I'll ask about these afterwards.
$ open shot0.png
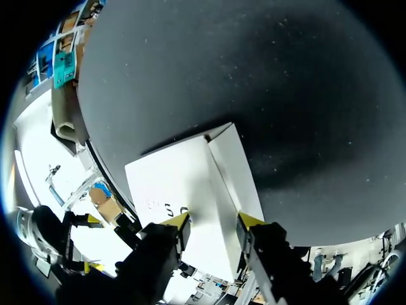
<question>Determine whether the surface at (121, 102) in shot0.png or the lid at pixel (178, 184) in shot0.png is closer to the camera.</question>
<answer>lid at pixel (178, 184) in shot0.png</answer>
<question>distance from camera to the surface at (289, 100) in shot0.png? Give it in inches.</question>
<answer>3.0</answer>
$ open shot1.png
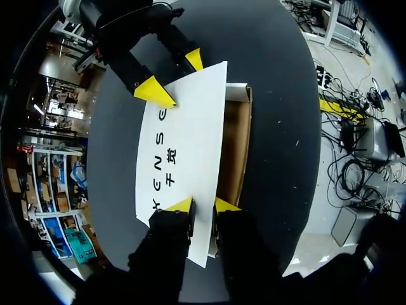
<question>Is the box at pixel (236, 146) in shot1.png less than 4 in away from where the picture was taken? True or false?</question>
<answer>false</answer>
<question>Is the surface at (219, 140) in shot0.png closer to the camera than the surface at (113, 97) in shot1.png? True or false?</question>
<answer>true</answer>
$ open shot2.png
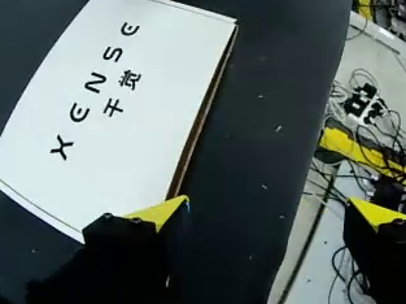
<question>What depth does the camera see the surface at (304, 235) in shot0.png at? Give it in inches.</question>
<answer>5.4</answer>
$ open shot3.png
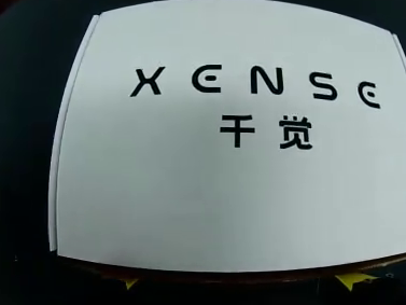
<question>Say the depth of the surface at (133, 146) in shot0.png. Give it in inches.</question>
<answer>8.8</answer>
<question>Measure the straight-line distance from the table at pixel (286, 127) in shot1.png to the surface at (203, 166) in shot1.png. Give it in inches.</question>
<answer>4.2</answer>
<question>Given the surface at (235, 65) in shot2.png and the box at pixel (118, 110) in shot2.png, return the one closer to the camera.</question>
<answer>box at pixel (118, 110) in shot2.png</answer>
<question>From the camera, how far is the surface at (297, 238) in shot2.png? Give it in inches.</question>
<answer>33.9</answer>
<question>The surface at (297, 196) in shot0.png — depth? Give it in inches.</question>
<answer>4.5</answer>
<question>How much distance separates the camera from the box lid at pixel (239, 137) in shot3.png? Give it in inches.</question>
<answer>3.2</answer>
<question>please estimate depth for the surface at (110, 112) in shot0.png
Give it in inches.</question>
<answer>8.3</answer>
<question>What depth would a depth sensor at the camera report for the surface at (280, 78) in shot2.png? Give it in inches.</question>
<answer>9.3</answer>
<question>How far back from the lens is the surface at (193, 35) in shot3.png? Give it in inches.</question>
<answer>3.8</answer>
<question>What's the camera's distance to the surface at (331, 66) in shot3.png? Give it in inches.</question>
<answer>3.4</answer>
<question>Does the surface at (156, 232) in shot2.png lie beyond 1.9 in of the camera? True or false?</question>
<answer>true</answer>
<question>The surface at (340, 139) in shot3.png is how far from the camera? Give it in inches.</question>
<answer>3.0</answer>
